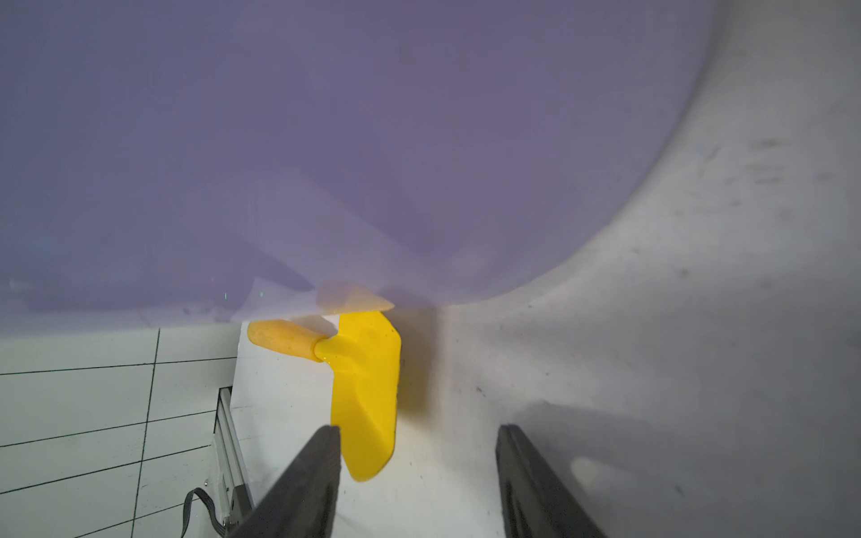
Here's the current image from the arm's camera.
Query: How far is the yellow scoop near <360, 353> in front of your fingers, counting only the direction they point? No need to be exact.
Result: The yellow scoop near <360, 353> is 0.07 metres ahead.
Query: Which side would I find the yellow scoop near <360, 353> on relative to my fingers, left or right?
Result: Easy: left.
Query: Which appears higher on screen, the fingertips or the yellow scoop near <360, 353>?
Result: In the photo, the yellow scoop near <360, 353> appears higher than the fingertips.
